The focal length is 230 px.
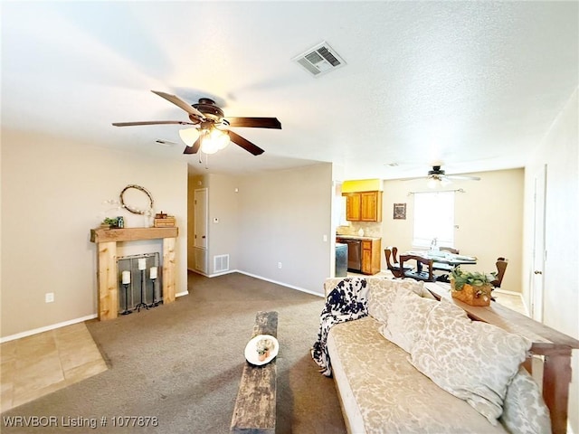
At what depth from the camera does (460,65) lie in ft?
4.74

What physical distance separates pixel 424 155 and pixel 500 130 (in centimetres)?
110

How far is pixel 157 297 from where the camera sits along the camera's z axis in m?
4.00

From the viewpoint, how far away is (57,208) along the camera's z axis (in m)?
3.17

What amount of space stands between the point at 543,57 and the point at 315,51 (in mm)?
1369

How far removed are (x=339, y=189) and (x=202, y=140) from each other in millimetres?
3191

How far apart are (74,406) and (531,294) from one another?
18.2 feet

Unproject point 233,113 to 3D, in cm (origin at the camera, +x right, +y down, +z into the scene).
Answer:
(-54, -101, 221)

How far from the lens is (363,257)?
6.16 m

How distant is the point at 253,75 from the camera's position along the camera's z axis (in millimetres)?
1588

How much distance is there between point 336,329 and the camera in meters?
2.20

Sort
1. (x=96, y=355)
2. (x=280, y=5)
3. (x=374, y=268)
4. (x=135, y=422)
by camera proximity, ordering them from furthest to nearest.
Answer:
(x=374, y=268)
(x=96, y=355)
(x=135, y=422)
(x=280, y=5)

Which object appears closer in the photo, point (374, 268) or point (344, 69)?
point (344, 69)

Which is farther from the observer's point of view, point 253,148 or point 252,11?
point 253,148

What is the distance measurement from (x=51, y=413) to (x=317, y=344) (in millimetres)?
2304

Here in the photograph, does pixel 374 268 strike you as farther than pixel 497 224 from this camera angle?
Yes

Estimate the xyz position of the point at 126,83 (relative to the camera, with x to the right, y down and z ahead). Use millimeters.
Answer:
(-1226, -1001, 1705)

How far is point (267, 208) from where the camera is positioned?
5.52 metres

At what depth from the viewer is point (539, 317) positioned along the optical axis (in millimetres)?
2711

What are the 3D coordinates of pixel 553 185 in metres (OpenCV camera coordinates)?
(2.59, -0.31, 2.23)

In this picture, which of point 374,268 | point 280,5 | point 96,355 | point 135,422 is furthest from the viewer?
point 374,268

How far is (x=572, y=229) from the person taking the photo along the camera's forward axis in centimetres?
168

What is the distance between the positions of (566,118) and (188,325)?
4.63 meters
